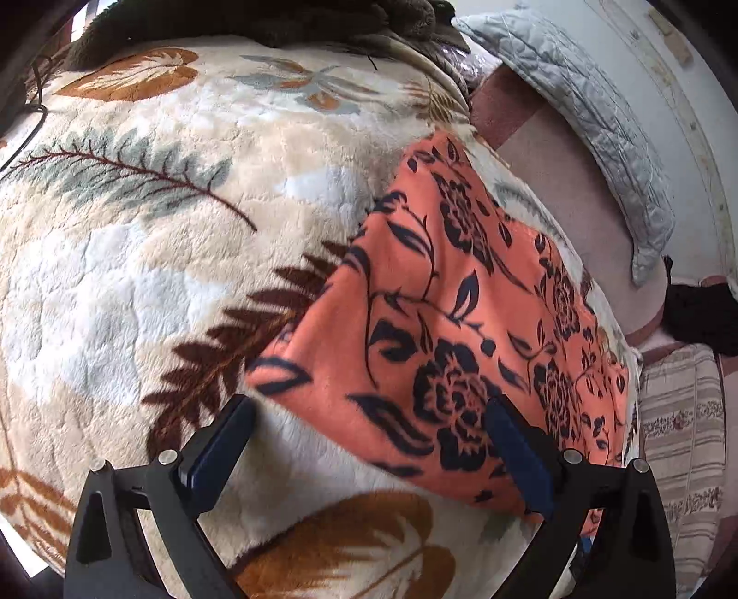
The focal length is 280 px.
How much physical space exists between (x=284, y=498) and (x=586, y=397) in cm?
29.9

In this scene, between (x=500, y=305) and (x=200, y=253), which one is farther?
(x=500, y=305)

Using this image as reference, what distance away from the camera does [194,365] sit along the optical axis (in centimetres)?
9.8

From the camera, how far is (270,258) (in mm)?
127

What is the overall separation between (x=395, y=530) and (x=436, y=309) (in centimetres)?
12.1

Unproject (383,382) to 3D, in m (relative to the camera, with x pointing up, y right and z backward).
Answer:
(-0.025, 0.006, -0.108)

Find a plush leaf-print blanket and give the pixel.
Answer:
(162,258)

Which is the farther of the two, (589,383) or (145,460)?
(589,383)

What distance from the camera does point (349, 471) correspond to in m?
0.120

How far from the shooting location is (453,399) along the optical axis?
12.7 cm

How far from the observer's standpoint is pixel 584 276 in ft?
1.360

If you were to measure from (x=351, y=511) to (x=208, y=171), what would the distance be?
0.193m

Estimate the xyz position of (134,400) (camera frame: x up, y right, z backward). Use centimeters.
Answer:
(-3.3, -9.3, -8.1)

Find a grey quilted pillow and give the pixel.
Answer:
(614, 138)

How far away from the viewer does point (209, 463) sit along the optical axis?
67 millimetres

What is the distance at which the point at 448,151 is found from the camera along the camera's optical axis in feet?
0.658

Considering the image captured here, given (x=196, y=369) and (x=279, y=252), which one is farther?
(x=279, y=252)

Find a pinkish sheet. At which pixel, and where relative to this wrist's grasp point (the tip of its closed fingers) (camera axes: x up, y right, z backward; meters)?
[568,184], offset (0.288, 0.382, -0.267)

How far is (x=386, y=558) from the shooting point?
0.109 meters

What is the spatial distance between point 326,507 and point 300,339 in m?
0.081
